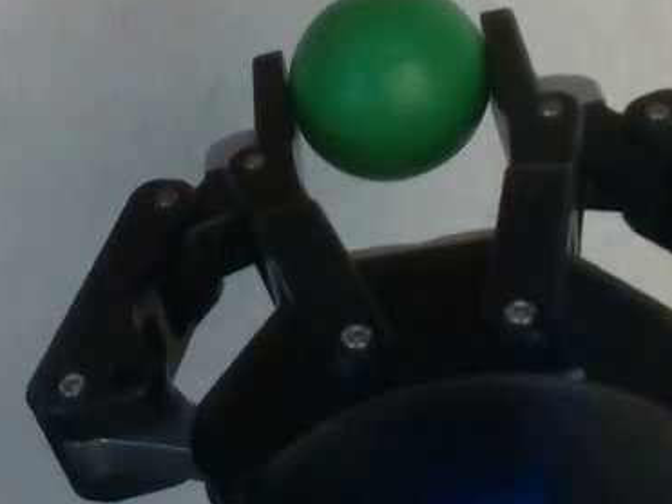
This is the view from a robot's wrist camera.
<question>Range to point (8, 42)?
(A) 41.5cm
(B) 27.7cm</question>
<answer>(A) 41.5cm</answer>
<question>What is the distance between point (211, 376) and point (131, 29), measured point to point?
(A) 8.1cm
(B) 72.9cm
(C) 16.9cm
(D) 35.1cm</question>
<answer>(C) 16.9cm</answer>
<question>Is point (211, 376) or point (596, 15) the nearer one?
(A) point (596, 15)
(B) point (211, 376)</question>
<answer>(A) point (596, 15)</answer>
<question>Checking: how far is point (457, 169) from point (8, 42)?
(A) 5.0cm
(B) 18.3cm
(C) 9.6cm</question>
<answer>(B) 18.3cm</answer>
<question>If I'm looking through this camera, how far away is point (131, 29)?
(A) 64.0cm
(B) 26.7cm
(C) 41.3cm
(D) 99.1cm</question>
<answer>(C) 41.3cm</answer>
